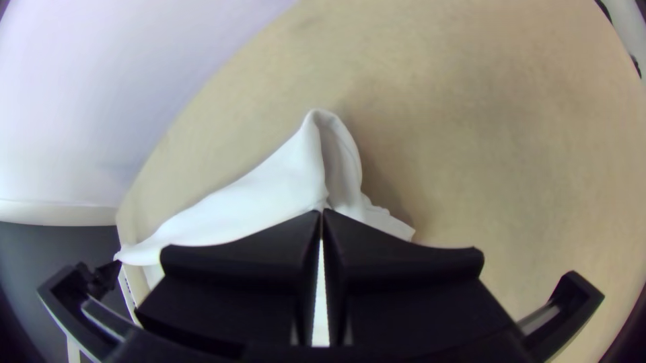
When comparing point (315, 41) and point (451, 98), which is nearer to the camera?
point (451, 98)

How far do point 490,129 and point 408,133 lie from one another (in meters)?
0.061

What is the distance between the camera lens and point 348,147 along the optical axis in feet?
0.532

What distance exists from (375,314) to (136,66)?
1.546ft

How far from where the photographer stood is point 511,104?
0.394 feet

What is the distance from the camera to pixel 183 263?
35 mm

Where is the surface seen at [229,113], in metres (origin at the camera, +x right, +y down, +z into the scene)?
(-0.108, -0.046, 0.246)

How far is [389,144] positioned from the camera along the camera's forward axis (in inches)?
6.37

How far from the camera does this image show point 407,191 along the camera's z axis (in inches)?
6.02

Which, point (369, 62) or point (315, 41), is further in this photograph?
point (315, 41)

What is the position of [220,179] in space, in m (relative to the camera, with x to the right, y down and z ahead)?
(-0.117, 0.029, 0.244)

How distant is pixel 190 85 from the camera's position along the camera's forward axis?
40.7cm

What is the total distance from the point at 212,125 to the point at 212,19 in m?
0.192

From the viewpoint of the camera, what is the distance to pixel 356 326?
0.030 meters

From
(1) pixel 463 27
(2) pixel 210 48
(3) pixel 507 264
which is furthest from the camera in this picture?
(2) pixel 210 48

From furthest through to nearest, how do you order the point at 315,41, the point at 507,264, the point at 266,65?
the point at 266,65
the point at 315,41
the point at 507,264

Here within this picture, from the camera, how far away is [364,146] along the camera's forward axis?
0.170 metres

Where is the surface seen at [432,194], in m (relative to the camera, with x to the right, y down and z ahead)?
(0.075, 0.028, 0.144)

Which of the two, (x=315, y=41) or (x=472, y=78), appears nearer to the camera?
(x=472, y=78)

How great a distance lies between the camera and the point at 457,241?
0.434 feet

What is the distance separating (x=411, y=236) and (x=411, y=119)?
3.24 inches

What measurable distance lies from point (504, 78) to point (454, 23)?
0.194ft

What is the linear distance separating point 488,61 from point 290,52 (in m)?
0.179
